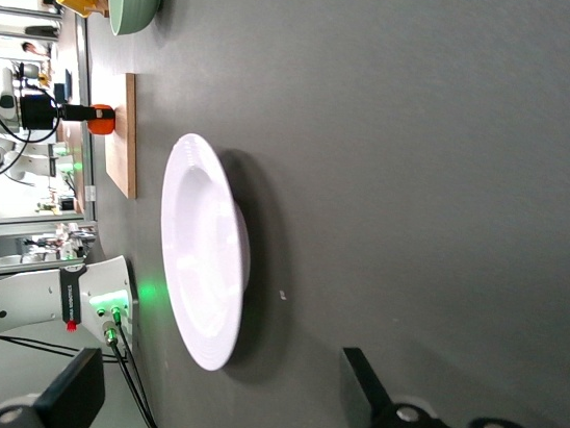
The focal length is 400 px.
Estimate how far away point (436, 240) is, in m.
0.179
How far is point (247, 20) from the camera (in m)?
0.328
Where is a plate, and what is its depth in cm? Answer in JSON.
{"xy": [203, 230], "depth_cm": 42.2}
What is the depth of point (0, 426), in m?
0.101
